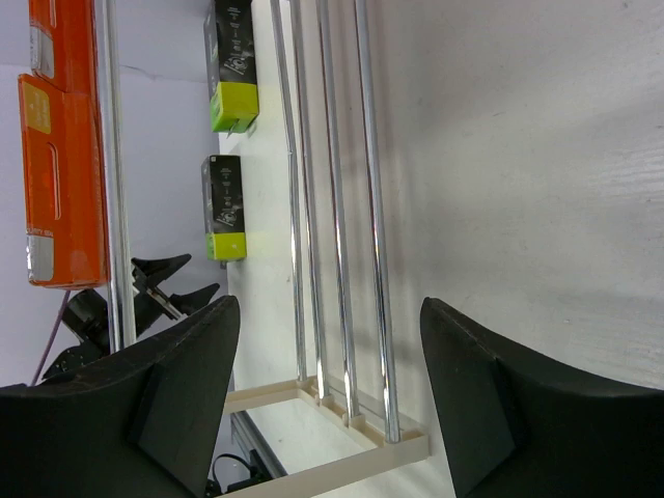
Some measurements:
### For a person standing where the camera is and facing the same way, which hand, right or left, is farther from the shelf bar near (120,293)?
Right.

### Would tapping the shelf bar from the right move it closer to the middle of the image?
No.

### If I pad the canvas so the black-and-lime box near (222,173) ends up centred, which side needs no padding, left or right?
Right.

